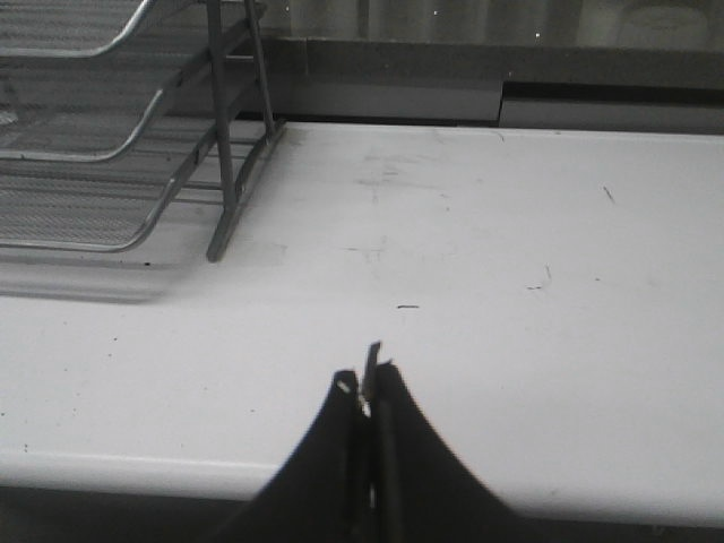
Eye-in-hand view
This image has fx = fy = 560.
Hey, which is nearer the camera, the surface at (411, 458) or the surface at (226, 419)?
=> the surface at (411, 458)
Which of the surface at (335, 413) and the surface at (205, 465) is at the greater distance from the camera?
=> the surface at (205, 465)
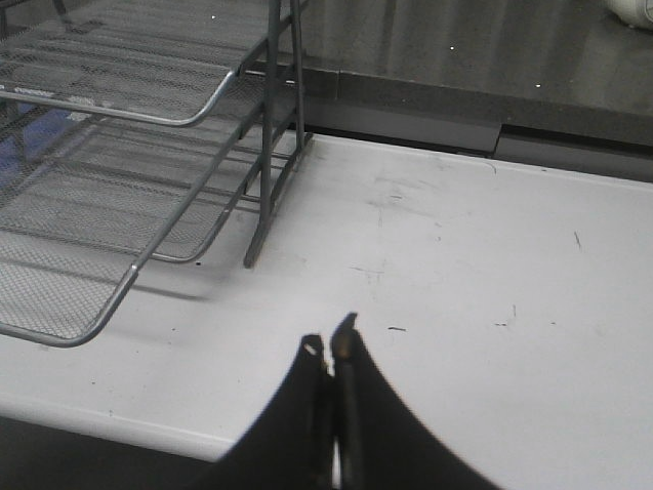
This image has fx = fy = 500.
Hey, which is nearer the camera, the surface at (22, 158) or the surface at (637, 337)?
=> the surface at (637, 337)
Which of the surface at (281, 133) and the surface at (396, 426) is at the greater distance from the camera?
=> the surface at (281, 133)
